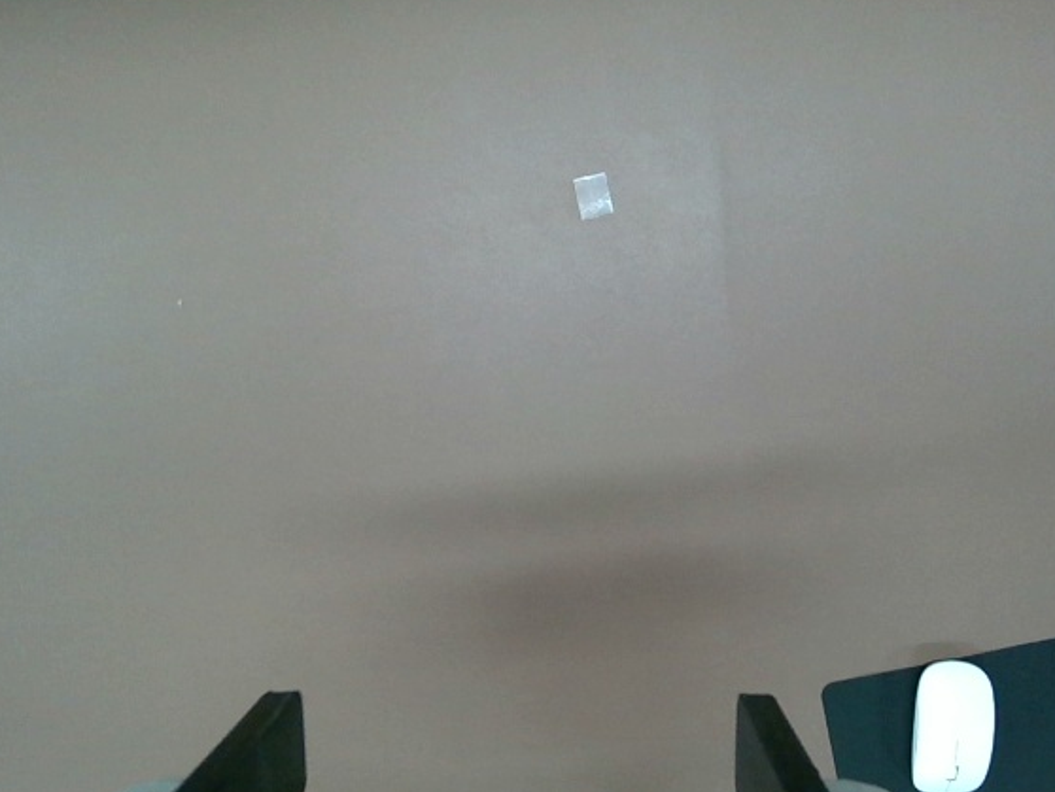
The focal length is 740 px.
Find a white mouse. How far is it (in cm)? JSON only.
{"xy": [953, 704], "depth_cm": 55.6}
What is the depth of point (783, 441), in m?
0.55
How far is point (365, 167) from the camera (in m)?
0.54
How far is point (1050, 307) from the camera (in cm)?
52.8
